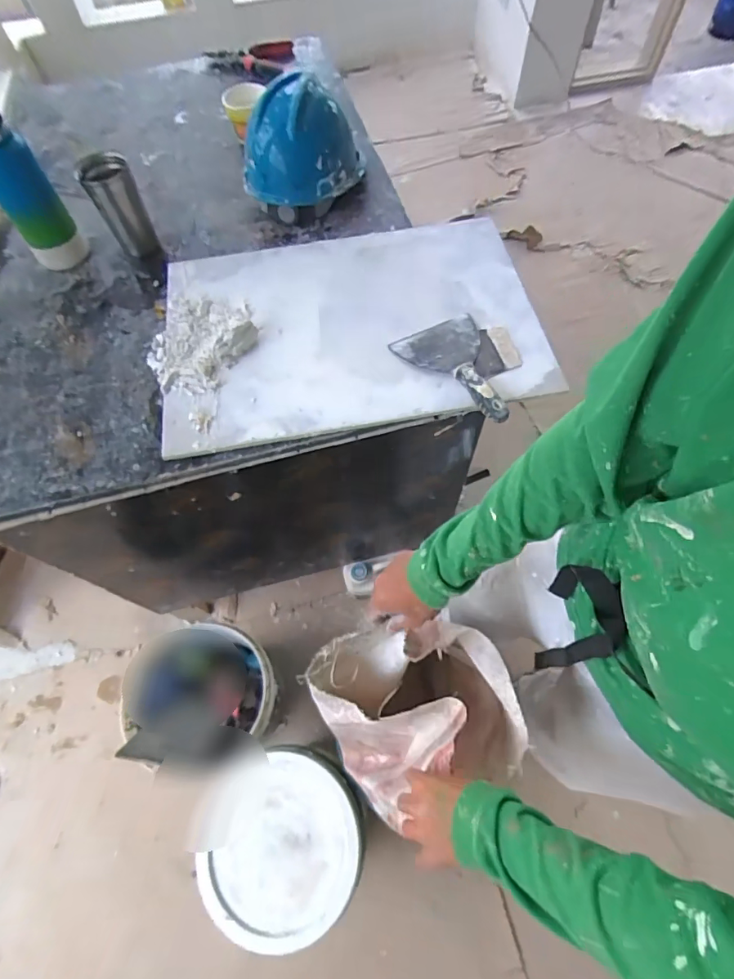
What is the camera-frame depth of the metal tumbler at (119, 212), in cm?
83.0
